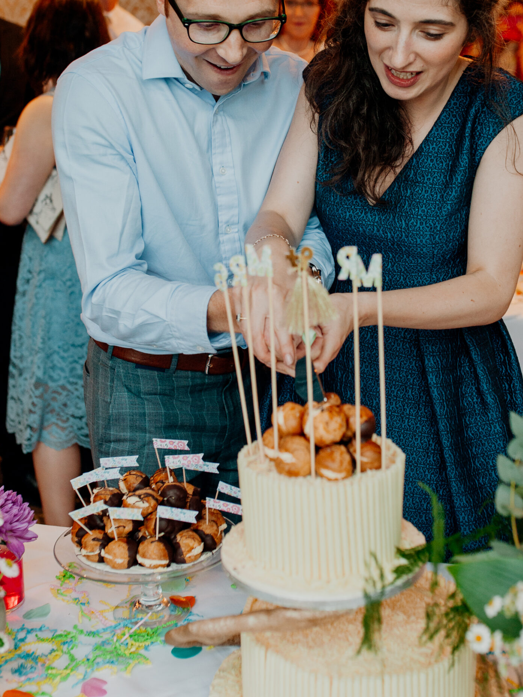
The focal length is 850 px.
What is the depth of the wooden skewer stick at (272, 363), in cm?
100.3
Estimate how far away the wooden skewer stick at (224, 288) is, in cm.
102.1
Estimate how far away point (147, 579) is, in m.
1.287
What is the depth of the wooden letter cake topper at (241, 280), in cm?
103.4
